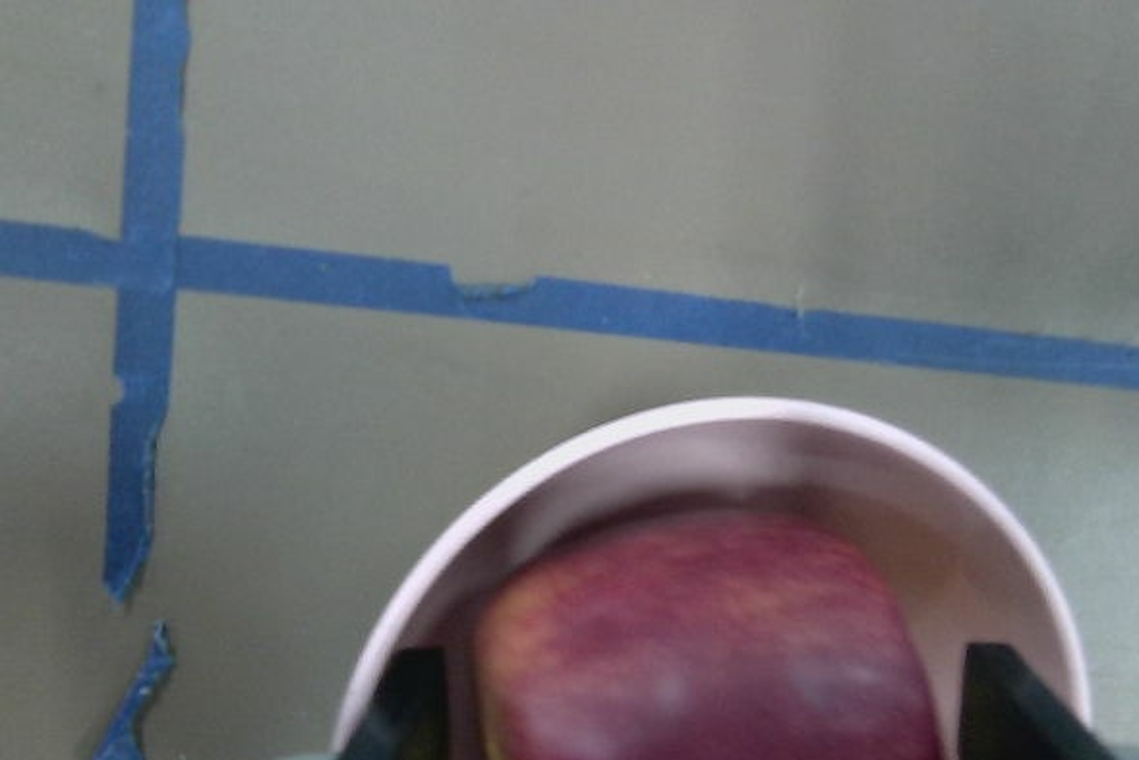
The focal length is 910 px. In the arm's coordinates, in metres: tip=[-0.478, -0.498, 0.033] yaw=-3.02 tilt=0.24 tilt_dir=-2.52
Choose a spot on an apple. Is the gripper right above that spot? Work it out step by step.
Apple: at (710, 724)
Going straight down, the gripper lands at: (699, 680)
Error right in the image: about -0.005 m
Error up in the image: about 0.003 m
Image right, in the arm's axes = (cos(yaw), sin(yaw)) = (cos(-3.02), sin(-3.02)) = (-0.993, -0.121)
Image up, in the arm's axes = (-sin(yaw), cos(yaw)) = (0.121, -0.993)
Move = error right * image right + error up * image up = -0.005 * (-0.993, -0.121) + 0.003 * (0.121, -0.993) = (0.005, -0.002) m
Target = tip + move = (-0.478, -0.498) + (0.005, -0.002) = (-0.473, -0.500) m
Distance to move = sqrt(0.005^2 + (-0.002)^2) = 0.005 m
Lined up (within 0.02 m)? 0.005 < 0.02, so yes
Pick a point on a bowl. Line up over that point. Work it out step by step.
Bowl: at (969, 575)
Going straight down, the gripper lands at: (699, 680)
Error right in the image: about 0.068 m
Error up in the image: about 0.010 m
Image right, in the arm's axes = (cos(yaw), sin(yaw)) = (cos(-3.02), sin(-3.02)) = (-0.993, -0.121)
Image up, in the arm's axes = (-sin(yaw), cos(yaw)) = (0.121, -0.993)
Move = error right * image right + error up * image up = 0.068 * (-0.993, -0.121) + 0.010 * (0.121, -0.993) = (-0.066, -0.018) m
Target = tip + move = (-0.478, -0.498) + (-0.066, -0.018) = (-0.544, -0.516) m
Distance to move = sqrt((-0.066)^2 + (-0.018)^2) = 0.068 m
Lined up already (within 0.02 m)? 0.068 >= 0.02, so no
